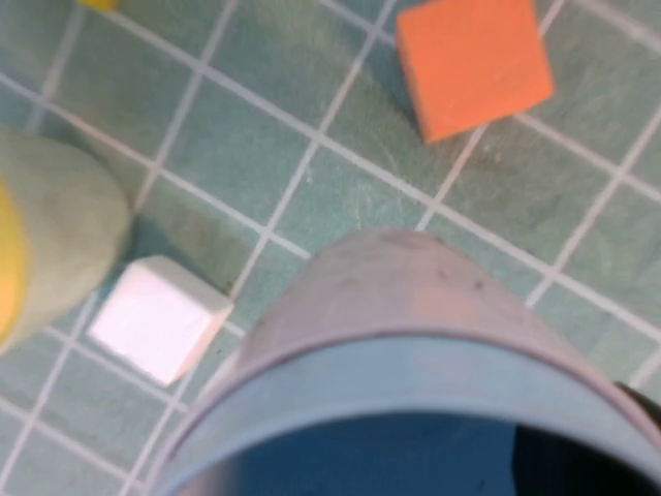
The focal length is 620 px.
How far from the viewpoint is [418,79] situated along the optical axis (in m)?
0.178

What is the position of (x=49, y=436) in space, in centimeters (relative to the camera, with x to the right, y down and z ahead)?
(-11.0, 7.3, 25.4)

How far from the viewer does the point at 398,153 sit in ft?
0.711

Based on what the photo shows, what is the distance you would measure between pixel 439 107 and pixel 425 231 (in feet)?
0.166

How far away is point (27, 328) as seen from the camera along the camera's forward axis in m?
0.166

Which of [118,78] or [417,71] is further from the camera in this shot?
[118,78]

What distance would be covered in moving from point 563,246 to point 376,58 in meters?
0.091

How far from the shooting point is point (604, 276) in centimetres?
21.9

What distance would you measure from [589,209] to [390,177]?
0.223 feet

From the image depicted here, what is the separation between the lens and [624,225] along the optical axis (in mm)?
215

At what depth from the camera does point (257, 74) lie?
21.6cm

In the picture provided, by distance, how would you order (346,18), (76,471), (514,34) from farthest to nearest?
(76,471), (346,18), (514,34)

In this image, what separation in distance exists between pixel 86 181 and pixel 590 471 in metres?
0.168

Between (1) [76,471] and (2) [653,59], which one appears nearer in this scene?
(2) [653,59]

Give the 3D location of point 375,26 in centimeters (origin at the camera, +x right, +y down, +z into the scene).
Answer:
(1.8, -7.6, 20.8)

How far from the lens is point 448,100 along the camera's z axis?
0.584ft

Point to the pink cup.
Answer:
(403, 283)

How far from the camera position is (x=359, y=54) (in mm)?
211
